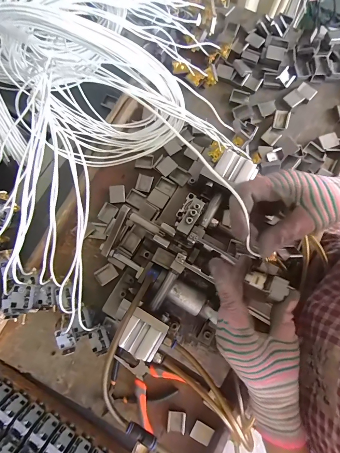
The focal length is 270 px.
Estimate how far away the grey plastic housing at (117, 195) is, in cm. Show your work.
Opposite edges: (117, 185), (117, 203)
Physical size ≈ 3.2 cm
Size in pixels = 203 - 185 = 18 px
Depth = focal length * physical size / size in pixels = 270 * 3.2 / 18 = 48.0 cm
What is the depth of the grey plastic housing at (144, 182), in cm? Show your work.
Opposite edges: (146, 175), (141, 192)
Physical size ≈ 3.1 cm
Size in pixels = sqrt((146 - 141)^2 + (192 - 175)^2) = 18 px
Depth = focal length * physical size / size in pixels = 270 * 3.1 / 18 = 46.5 cm
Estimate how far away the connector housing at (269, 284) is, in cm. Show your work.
Opposite edges: (244, 283), (288, 293)
Physical size ≈ 4.9 cm
Size in pixels = sqrt((288 - 244)^2 + (293 - 283)^2) = 45 px
Depth = focal length * physical size / size in pixels = 270 * 4.9 / 45 = 29.4 cm
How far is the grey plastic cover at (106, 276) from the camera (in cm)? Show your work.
Opposite edges: (96, 280), (115, 268)
Physical size ≈ 3.7 cm
Size in pixels = sqrt((115 - 96)^2 + (280 - 268)^2) = 22 px
Depth = focal length * physical size / size in pixels = 270 * 3.7 / 22 = 45.4 cm
